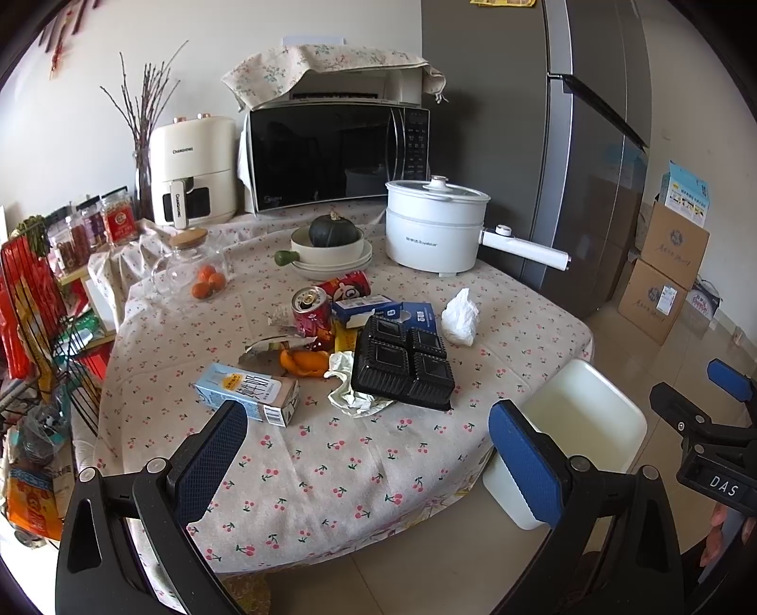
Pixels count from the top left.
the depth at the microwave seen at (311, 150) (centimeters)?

56.3 cm

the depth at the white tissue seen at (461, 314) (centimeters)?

39.4 cm

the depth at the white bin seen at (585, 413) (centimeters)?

44.5 cm

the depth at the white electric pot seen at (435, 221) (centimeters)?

53.3 cm

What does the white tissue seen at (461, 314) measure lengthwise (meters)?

0.080 m

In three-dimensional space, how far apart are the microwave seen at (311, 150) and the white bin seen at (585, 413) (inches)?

31.9 in

